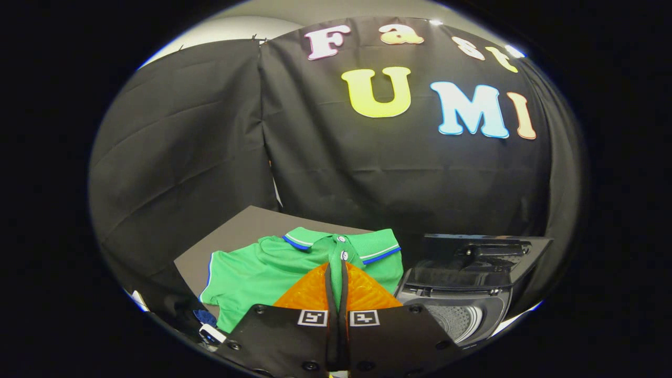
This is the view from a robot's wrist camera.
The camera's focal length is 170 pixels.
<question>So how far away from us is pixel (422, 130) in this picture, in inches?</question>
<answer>That's 27 in.</answer>
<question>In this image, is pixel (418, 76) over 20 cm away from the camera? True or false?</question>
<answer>True.</answer>
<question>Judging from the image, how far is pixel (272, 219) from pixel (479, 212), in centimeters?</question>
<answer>It comes to 95 cm.</answer>
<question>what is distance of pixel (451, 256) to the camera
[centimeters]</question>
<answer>Depth: 27 cm.</answer>
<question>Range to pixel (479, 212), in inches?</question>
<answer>Around 27 in.</answer>
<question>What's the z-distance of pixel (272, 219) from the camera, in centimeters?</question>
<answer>It's roughly 38 cm from the lens.</answer>
